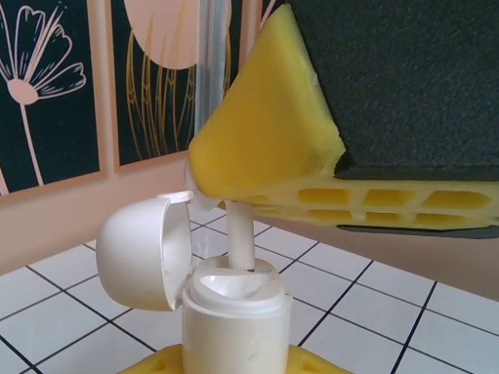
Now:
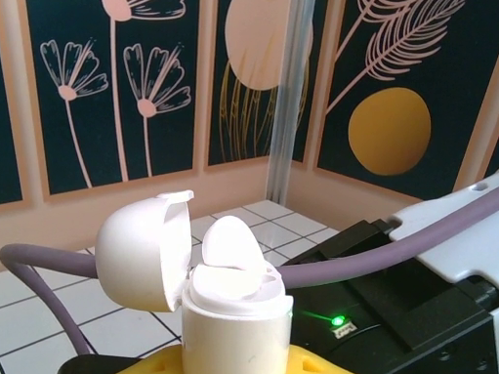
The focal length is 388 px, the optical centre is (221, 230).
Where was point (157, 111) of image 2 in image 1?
[40, 97]
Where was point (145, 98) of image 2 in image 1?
[18, 77]
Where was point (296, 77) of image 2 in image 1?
[216, 53]
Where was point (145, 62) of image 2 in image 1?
[12, 27]
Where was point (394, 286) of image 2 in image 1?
out of view
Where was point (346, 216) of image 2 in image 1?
hidden
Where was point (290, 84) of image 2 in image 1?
[210, 62]
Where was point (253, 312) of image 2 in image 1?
moved
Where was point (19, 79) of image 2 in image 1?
out of view
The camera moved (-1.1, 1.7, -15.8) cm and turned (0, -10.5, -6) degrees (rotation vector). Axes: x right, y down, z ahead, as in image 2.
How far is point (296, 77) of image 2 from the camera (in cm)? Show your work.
Same point in image 1: (216, 53)
Lens distortion: small
Without the rotation = (216, 53) rotated by (0, 10.5, 6) degrees = (307, 54)
Disparity in y = 54 - 77 = -23 px
Pixels from centre = 54 - 230 = -176 px
Depth = (focal length * move down - pixels from centre * move ahead) / disparity = (388 * 1.7 - (-176) * (-15.8)) / (-23) = (659.6 - 2780.8) / (-23) = -2121.2 / (-23) = 92.2 cm
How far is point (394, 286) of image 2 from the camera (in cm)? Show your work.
Same point in image 1: out of view, so can't triangulate
Depth ~ 13.5 cm
